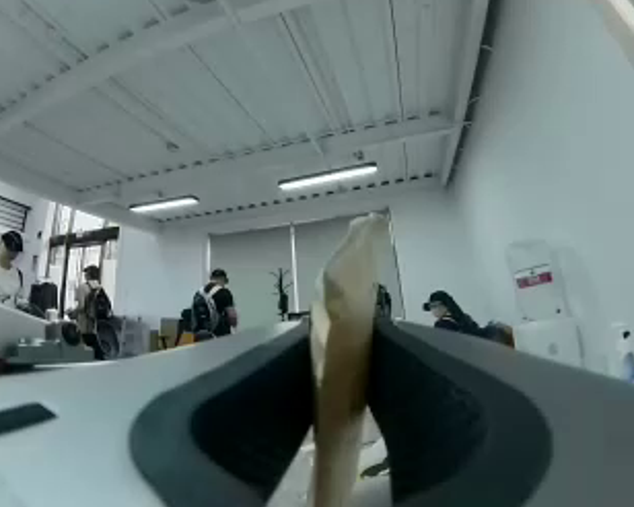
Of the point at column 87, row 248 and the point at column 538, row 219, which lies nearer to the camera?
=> point at column 538, row 219
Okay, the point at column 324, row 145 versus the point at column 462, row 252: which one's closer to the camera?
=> point at column 324, row 145
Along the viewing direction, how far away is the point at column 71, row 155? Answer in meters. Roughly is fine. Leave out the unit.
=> 3.4
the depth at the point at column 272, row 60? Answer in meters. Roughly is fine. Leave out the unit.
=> 2.1
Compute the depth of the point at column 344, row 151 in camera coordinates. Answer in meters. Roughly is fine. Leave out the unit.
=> 3.3
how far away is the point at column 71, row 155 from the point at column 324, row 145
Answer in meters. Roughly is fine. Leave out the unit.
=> 3.3
